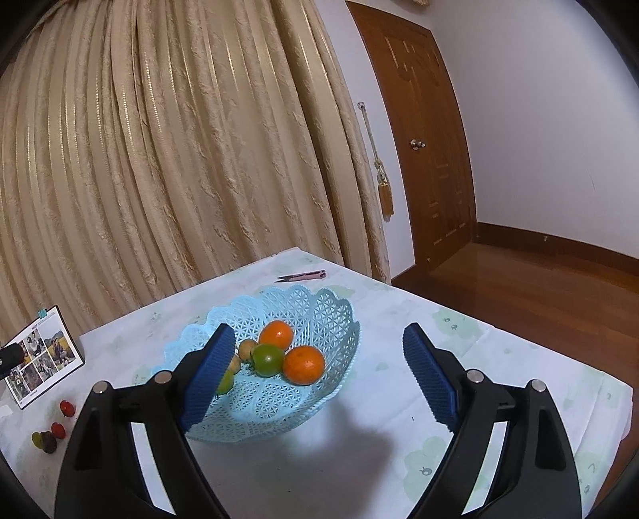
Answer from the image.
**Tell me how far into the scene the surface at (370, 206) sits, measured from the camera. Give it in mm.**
1097 mm

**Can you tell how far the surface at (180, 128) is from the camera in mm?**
745 mm

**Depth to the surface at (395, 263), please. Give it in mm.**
1520 mm

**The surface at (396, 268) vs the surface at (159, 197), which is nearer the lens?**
The surface at (159, 197)

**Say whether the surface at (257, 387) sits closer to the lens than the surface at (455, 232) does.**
Yes

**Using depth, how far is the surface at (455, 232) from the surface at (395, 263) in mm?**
804 mm

